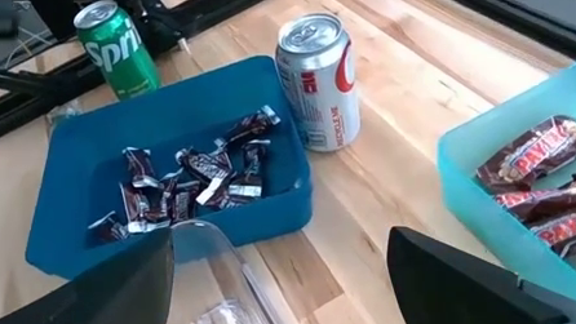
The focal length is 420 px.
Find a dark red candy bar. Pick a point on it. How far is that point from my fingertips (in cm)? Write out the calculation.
Where the fingertips would meet: at (287, 244), depth ≈ 10.9 cm
Dark red candy bar: at (544, 149), depth ≈ 32.6 cm
Forward = object depth - fingertip depth = 32.6 - 10.9 = 21.7 cm
Right of the fingertips ≈ 22.2 cm
Down from the fingertips ≈ -3.7 cm
Distance = sqrt(forward^2 + right^2 + down^2) = sqrt(21.7^2 + 22.2^2 + (-3.7)^2) = 31.3 cm
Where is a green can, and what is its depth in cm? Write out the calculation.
Position in the image: (107, 35)
Opposite edges: (94, 61), (140, 38)
Size in pixels = sqrt((140 - 94)^2 + (61 - 38)^2) = 51 px
True size ≈ 6.1 cm
Depth = focal length * true size / size in pixels = 420 * 6.1 / 51 = 50.2 cm
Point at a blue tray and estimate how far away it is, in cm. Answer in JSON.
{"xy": [174, 119], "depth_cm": 47.3}
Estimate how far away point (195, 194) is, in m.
0.419
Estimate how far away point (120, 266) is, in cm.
8.1
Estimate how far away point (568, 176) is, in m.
0.331
